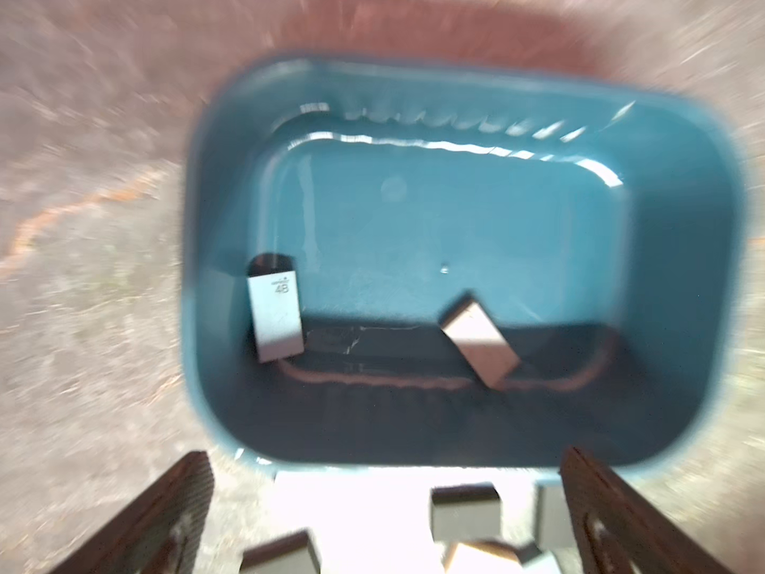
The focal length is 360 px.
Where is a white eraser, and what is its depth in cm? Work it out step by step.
Position in the image: (270, 288)
Edges: (270, 273), (283, 358)
Size in the image = sqrt((283 - 270)^2 + (358 - 273)^2) = 86 px
Real size: about 4.4 cm
Depth = focal length * real size / size in the image = 360 * 4.4 / 86 = 18.4 cm
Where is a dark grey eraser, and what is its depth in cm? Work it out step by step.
Position in the image: (466, 510)
Edges: (430, 516), (500, 510)
Size in the image = sqrt((500 - 430)^2 + (516 - 510)^2) = 70 px
Real size: about 4.5 cm
Depth = focal length * real size / size in the image = 360 * 4.5 / 70 = 23.1 cm
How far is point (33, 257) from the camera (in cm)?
19.8
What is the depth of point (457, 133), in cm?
19.5
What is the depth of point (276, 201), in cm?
20.0
